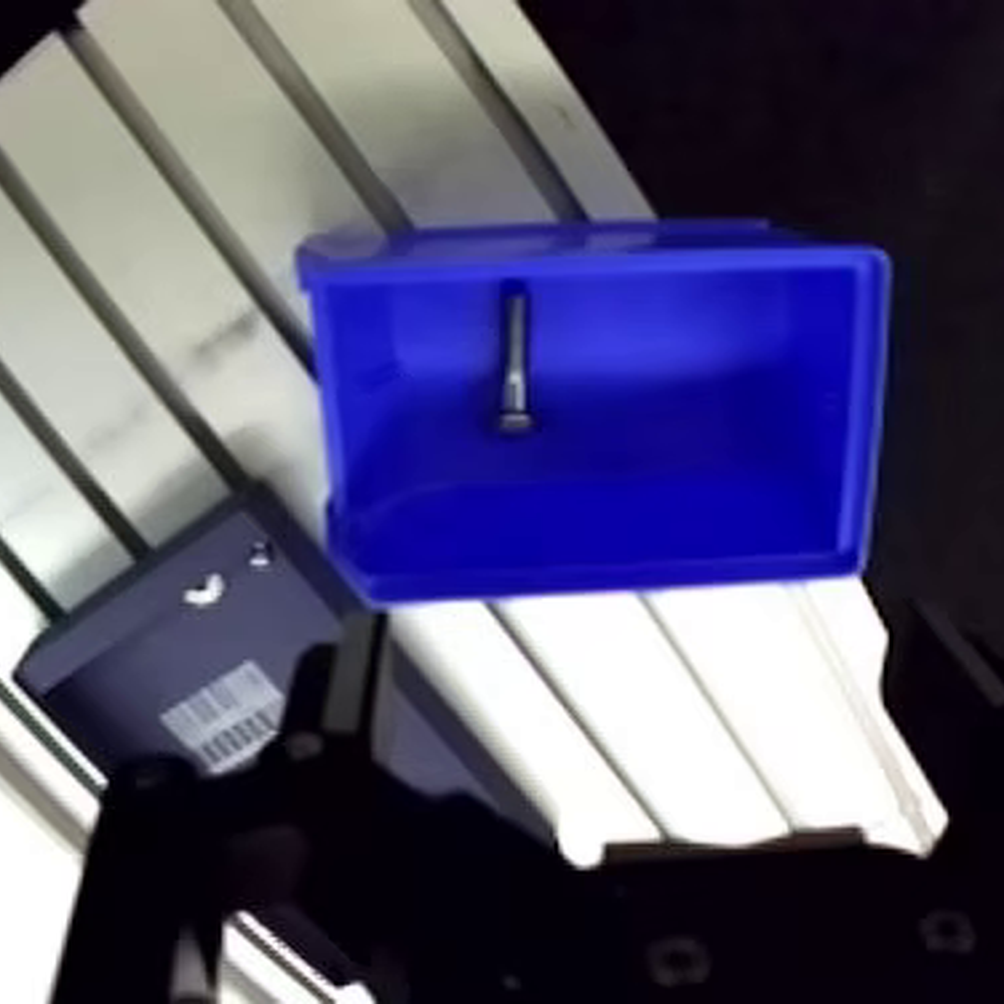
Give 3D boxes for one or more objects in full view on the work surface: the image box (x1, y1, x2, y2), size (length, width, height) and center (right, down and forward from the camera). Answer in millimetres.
- blue plastic bin: [299, 222, 889, 603]; [164, 109, 78]; [26, -34, 317] mm

